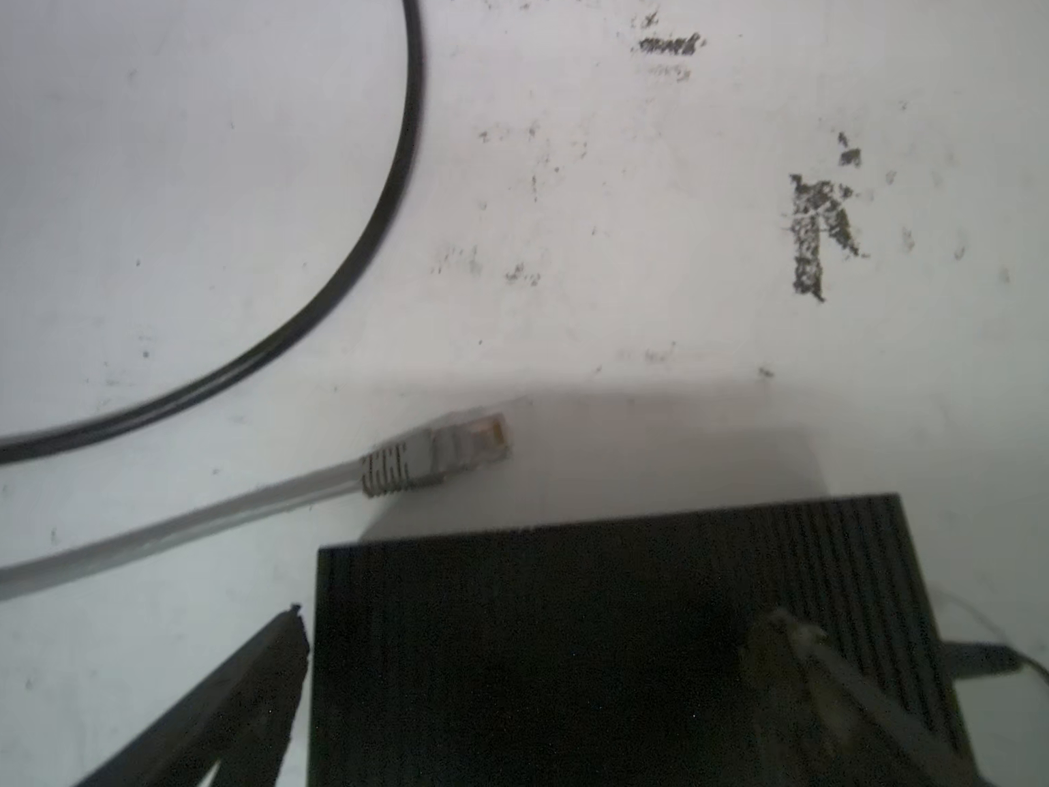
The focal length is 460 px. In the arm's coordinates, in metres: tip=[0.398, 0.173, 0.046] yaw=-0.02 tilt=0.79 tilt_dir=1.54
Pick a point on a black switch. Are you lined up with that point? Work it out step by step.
Black switch: at (626, 557)
Going straight down, the gripper lands at: (528, 628)
Offset right in the picture ≈ 0.022 m
Offset up in the picture ≈ 0.012 m
Picture right, in the arm's axes = (cos(yaw), sin(yaw)) = (cos(-0.02), sin(-0.02)) = (1.000, -0.020)
Picture up, in the arm's axes = (-sin(yaw), cos(yaw)) = (0.020, 1.000)
Move = offset right × picture right + offset up × picture up = 0.022 × (1.000, -0.020) + 0.012 × (0.020, 1.000) = (0.022, 0.012) m
Target = tip + move = (0.398, 0.173) + (0.022, 0.012) = (0.420, 0.185) m
Length of the move = √(0.022² + 0.012²) = 0.025 m
Lined up (within 0.02 m)? 0.025 ≥ 0.02, so no
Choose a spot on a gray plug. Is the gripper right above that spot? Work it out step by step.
Gray plug: at (448, 453)
Going straight down, the gripper lands at: (528, 628)
Offset right in the picture ≈ -0.023 m
Offset up in the picture ≈ 0.039 m
Picture right, in the arm's axes = (cos(yaw), sin(yaw)) = (cos(-0.02), sin(-0.02)) = (1.000, -0.020)
Picture up, in the arm's axes = (-sin(yaw), cos(yaw)) = (0.020, 1.000)
Move = offset right × picture right + offset up × picture up = -0.023 × (1.000, -0.020) + 0.039 × (0.020, 1.000) = (-0.022, 0.039) m
Target = tip + move = (0.398, 0.173) + (-0.022, 0.039) = (0.376, 0.212) m
Length of the move = √((-0.022)² + 0.039²) = 0.045 m
Lined up (within 0.02 m)? 0.045 ≥ 0.02, so no
